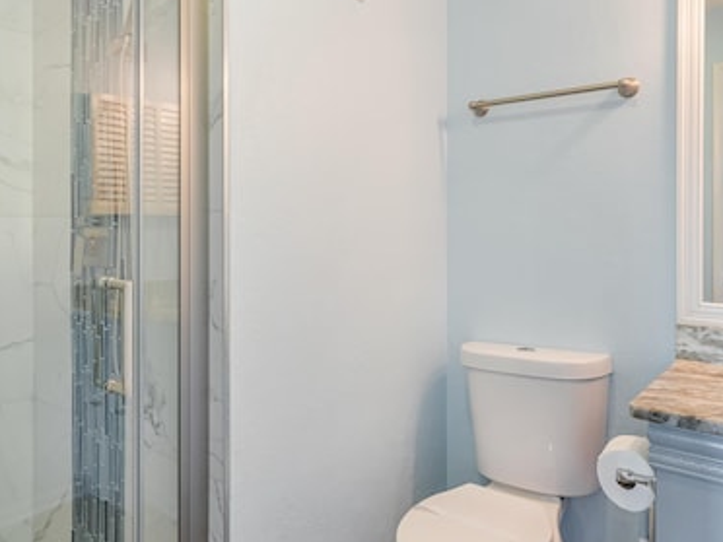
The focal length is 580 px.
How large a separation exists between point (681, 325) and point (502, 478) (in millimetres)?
674

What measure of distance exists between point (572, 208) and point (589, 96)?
34 centimetres

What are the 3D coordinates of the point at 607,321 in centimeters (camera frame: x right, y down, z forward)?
(73, 15, 184)

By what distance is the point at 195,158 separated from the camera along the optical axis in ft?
4.37

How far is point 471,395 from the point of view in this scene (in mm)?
1887

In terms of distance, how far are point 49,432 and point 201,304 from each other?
0.74 meters

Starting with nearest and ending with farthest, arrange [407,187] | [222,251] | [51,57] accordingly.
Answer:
[222,251]
[51,57]
[407,187]

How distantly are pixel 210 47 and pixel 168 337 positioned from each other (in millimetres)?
687

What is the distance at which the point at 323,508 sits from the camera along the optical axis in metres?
1.58

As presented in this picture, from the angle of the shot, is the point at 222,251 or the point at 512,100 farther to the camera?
the point at 512,100

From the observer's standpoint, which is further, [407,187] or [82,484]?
[407,187]

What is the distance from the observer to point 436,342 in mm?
2079

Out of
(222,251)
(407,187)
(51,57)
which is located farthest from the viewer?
(407,187)

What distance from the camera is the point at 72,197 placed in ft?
4.90

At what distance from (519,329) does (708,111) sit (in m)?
0.81

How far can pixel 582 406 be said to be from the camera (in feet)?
5.73

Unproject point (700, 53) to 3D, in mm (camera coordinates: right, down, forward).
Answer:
(912, -594, 1664)

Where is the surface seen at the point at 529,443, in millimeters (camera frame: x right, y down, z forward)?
(483, 505, 1776)

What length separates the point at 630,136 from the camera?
178cm

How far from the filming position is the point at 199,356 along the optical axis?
1.35 m

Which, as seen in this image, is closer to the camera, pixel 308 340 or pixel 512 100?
pixel 308 340

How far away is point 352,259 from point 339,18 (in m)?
0.67

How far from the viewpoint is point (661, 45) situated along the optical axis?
1725 mm
